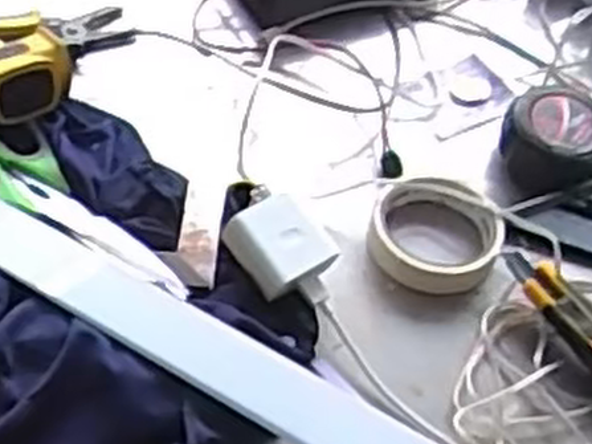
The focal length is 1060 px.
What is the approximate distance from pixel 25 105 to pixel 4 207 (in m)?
0.102

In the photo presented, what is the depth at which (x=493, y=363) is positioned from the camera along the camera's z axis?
0.703 m

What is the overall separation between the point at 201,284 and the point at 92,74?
246mm

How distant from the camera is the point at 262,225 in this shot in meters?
0.694

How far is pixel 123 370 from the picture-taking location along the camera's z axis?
0.635 metres

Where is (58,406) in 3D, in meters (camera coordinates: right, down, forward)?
(-0.142, 0.110, 0.620)

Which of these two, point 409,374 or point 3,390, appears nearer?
point 3,390

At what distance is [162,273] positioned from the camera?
2.250 ft

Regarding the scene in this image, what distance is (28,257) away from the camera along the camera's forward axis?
0.668 metres

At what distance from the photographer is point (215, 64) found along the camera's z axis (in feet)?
2.745

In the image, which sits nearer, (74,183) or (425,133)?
(74,183)

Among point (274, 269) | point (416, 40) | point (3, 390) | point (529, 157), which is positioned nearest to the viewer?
point (3, 390)

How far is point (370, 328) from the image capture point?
716 millimetres

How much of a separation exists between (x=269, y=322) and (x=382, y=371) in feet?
0.263

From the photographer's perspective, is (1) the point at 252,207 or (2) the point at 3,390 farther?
(1) the point at 252,207

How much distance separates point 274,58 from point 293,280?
253 mm

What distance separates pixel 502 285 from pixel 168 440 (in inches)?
10.02

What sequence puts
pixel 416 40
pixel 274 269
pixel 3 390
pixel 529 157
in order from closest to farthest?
1. pixel 3 390
2. pixel 274 269
3. pixel 529 157
4. pixel 416 40

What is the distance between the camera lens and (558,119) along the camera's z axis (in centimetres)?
80.2

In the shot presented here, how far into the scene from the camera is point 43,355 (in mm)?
623

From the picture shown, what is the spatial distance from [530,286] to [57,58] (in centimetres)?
37.2

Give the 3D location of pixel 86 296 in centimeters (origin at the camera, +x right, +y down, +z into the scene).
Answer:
(-13.1, 4.6, 65.5)

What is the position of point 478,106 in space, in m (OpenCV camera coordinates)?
(0.145, -0.091, 0.865)
